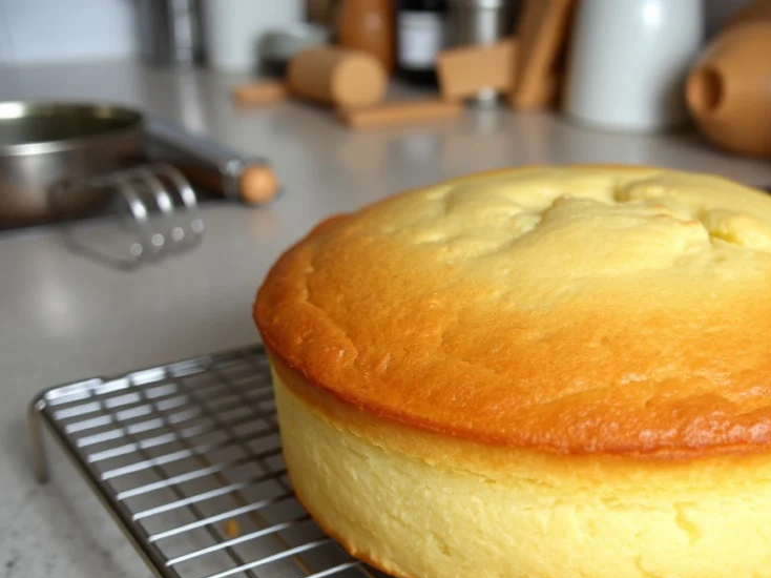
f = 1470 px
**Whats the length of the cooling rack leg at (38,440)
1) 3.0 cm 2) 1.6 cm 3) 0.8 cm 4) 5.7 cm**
1

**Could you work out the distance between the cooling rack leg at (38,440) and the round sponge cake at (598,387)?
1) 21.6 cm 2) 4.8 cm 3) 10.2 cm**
1

